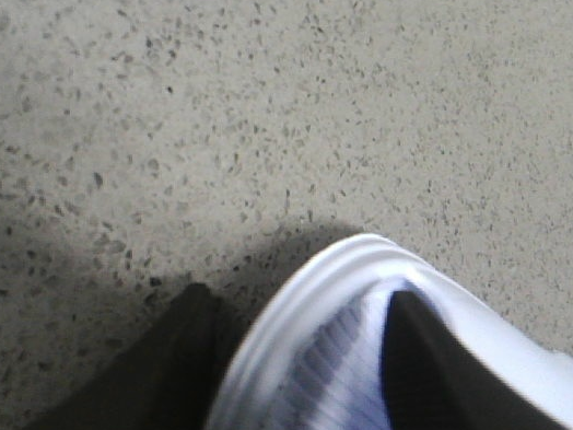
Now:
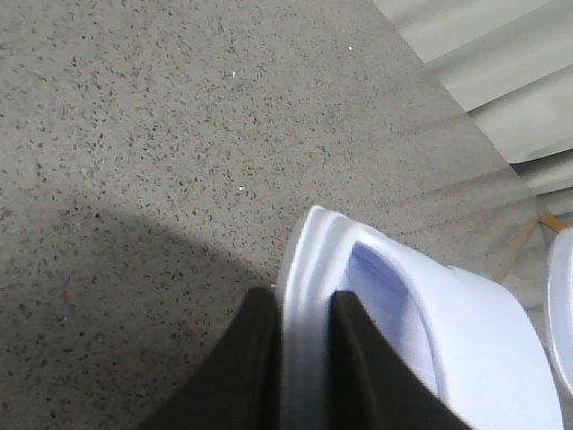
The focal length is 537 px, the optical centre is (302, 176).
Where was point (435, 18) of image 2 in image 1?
out of view
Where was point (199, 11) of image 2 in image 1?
[555, 121]
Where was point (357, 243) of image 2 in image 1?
moved
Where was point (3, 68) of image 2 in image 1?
[364, 192]
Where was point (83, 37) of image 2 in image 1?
[443, 153]
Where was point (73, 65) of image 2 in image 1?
[428, 189]
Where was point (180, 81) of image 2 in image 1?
[523, 216]
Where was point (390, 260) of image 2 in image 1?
moved
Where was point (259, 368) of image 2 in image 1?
on the gripper
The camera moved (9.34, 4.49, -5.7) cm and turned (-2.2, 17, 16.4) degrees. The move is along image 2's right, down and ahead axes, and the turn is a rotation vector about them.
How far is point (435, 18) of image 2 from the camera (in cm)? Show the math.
Match in image 1: out of view, so can't triangulate
Depth by eye: about 62.5 cm
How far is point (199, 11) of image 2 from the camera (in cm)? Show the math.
Match in image 1: (555, 121)
Lens distortion: small
With the camera's turn undone = (555, 121) rotated by (2.2, -17, -16.4) degrees = (357, 63)
Shift in x = 357 - 199 = 158 px
Pixels from centre = 357 - 302 = 55 px
Depth = (focal length * move right - pixels from centre * move ahead) / shift = (537 * 9.34 - 55 * (-5.7)) / 158 = (5015.58 - (-313.5)) / 158 = 5329.08 / 158 = 33.7 cm
